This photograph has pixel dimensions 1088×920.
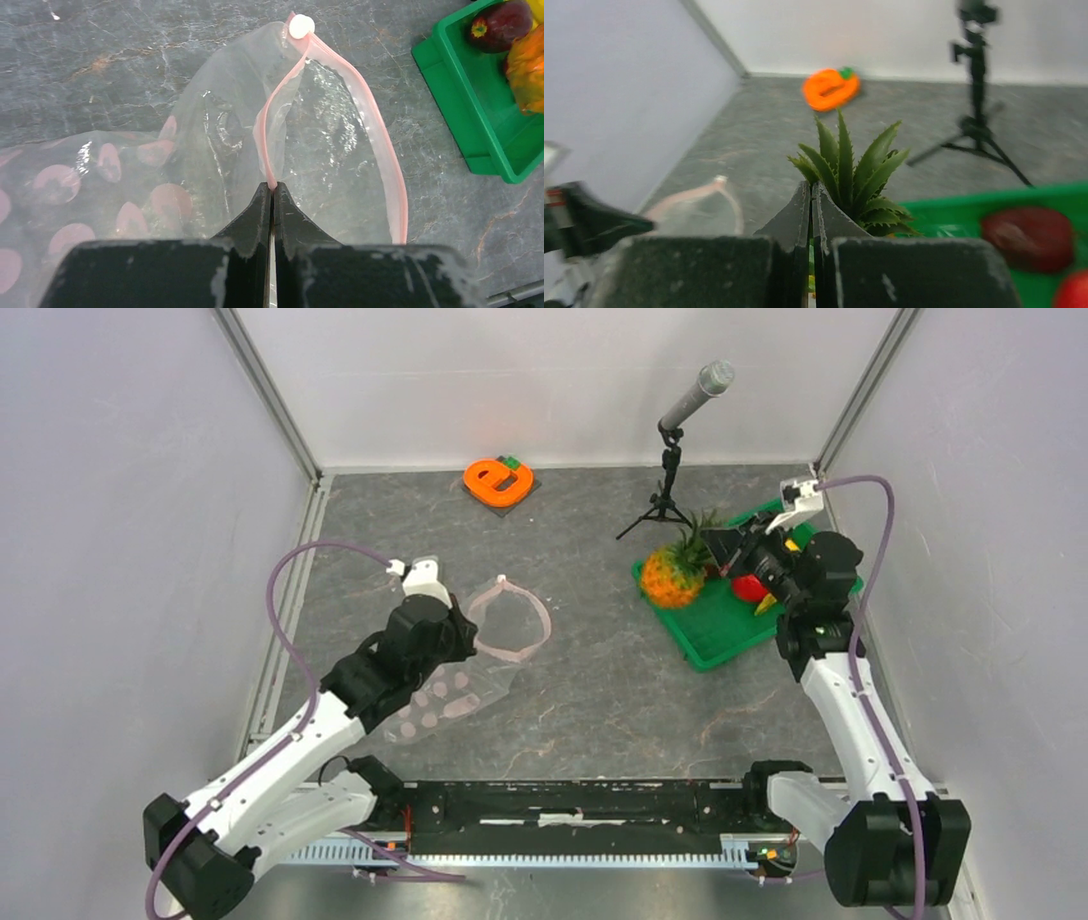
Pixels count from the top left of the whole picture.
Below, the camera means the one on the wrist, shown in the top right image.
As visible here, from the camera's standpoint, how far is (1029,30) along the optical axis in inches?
16.87

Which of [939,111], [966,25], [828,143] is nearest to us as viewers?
[828,143]

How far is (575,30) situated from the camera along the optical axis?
0.65m

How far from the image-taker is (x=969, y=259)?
33 mm

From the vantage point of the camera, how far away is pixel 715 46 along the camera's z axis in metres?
0.91

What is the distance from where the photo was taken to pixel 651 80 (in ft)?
2.59

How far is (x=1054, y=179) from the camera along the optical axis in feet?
1.20

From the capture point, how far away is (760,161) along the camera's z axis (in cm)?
65.2

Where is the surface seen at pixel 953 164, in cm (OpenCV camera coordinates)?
(22.1, 1.5, 44.1)

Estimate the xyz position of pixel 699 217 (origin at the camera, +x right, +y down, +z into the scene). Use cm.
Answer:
(-19.8, 10.8, 47.4)

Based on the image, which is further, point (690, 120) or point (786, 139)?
point (690, 120)

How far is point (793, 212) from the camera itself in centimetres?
9.8

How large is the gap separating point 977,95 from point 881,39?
305 millimetres

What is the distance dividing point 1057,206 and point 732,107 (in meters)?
0.80

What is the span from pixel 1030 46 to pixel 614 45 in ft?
2.98

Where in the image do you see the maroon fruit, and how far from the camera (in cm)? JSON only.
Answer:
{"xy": [1028, 238], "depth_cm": 28.6}

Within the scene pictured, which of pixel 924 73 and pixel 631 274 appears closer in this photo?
pixel 631 274

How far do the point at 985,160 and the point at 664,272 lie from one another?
1.575ft
